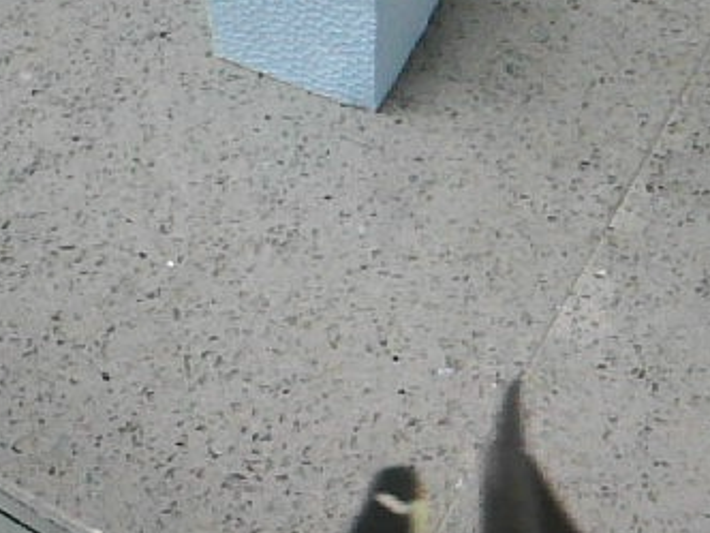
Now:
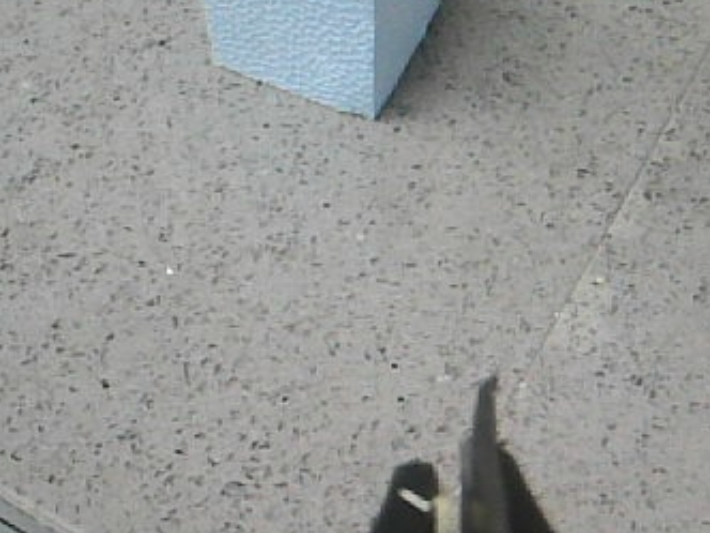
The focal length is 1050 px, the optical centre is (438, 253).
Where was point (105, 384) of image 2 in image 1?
[106, 376]
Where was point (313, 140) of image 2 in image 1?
[314, 132]
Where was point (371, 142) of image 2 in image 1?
[372, 134]
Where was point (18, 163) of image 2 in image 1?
[18, 155]
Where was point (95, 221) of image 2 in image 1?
[95, 213]
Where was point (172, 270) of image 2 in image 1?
[173, 262]
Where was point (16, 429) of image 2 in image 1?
[16, 421]
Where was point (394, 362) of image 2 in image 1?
[395, 355]
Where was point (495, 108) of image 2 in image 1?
[497, 100]
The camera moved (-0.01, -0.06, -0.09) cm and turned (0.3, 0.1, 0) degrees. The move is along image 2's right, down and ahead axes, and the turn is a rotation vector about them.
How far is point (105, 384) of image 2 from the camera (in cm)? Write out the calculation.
Same point in image 1: (106, 376)
Lens distortion: small
Corrected for the turn = (106, 376) rotated by (-0.3, -0.1, 0) degrees = (104, 382)
Shift in y = 382 - 384 = -2 px, too small to triangulate
Depth ≈ 29.7 cm
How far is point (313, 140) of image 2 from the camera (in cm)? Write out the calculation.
Same point in image 1: (314, 132)
Lens distortion: small
Corrected for the turn = (314, 132) rotated by (-0.3, -0.1, 0) degrees = (312, 138)
Shift in y = 138 - 140 = -2 px, too small to triangulate
Depth ≈ 34.6 cm
